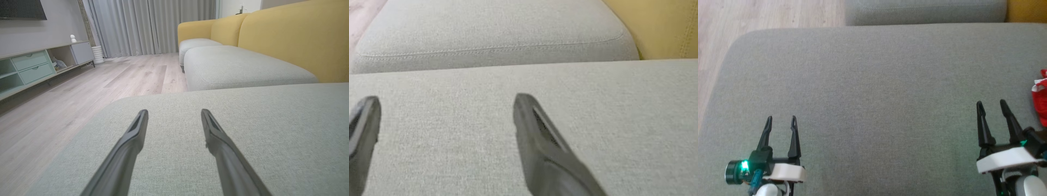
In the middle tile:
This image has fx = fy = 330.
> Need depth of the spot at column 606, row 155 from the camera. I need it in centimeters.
Somewhere near 30.7 centimeters.
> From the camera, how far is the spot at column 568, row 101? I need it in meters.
The spot at column 568, row 101 sits about 0.378 meters away.
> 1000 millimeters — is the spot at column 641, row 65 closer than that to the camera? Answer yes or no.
yes
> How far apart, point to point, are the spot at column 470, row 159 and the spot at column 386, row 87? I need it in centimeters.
I'd say 18.7 centimeters.
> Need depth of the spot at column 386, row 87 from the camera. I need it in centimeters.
Close to 40.7 centimeters.
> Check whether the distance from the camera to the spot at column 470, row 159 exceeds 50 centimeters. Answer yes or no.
no
